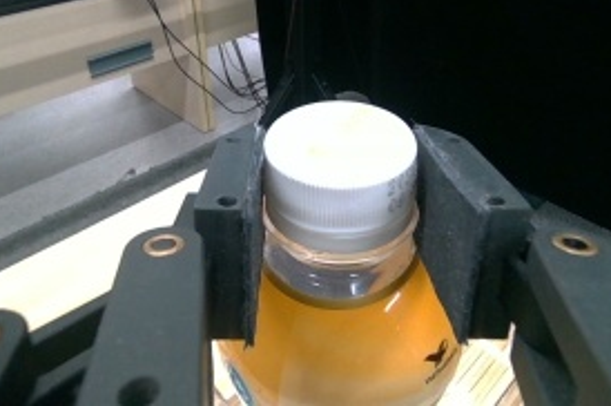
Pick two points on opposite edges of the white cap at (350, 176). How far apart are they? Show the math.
True size ≈ 2.5 cm
Endpoints: (266, 176), (415, 176)
Size in pixels = 415 - 266 = 149 px
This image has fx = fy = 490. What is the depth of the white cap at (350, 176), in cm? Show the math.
Depth = focal length * true size / size in pixels = 490 * 2.5 / 149 = 8.2 cm
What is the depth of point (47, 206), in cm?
150.9
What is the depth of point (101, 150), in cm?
176.8
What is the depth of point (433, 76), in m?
1.483
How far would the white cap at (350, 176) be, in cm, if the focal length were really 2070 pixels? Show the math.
Depth = focal length * true size / size in pixels = 2070 * 2.5 / 149 = 34.7 cm
